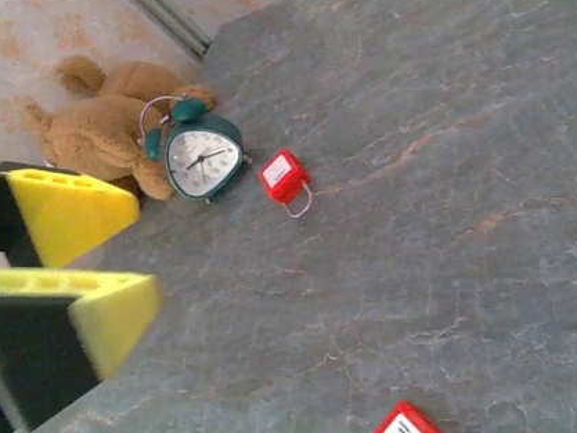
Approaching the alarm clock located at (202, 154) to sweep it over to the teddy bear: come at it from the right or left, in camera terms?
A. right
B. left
A. right
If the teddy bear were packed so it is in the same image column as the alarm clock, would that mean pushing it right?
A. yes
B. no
A. yes
